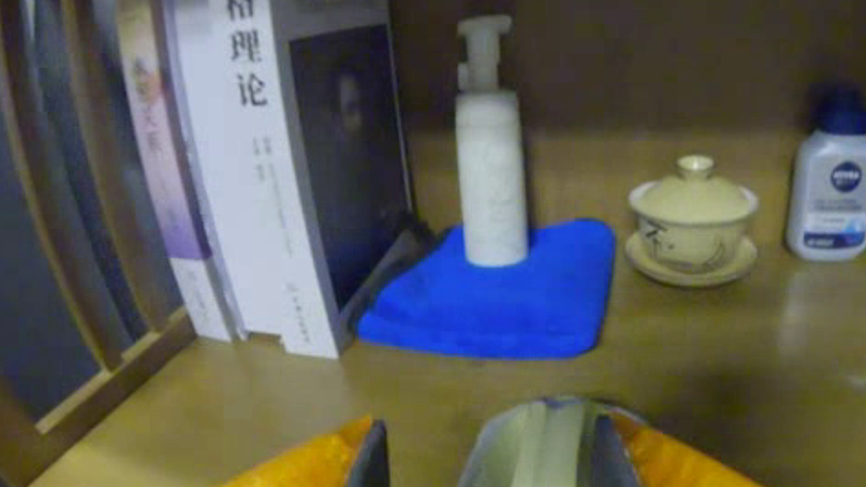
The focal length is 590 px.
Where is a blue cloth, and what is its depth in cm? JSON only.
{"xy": [465, 310], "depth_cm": 32.3}
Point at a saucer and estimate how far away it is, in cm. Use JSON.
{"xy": [638, 255], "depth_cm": 38.2}
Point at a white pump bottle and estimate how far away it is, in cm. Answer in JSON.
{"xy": [491, 178], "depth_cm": 38.9}
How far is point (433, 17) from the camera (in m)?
0.405
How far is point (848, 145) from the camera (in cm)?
34.4
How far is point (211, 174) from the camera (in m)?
0.289
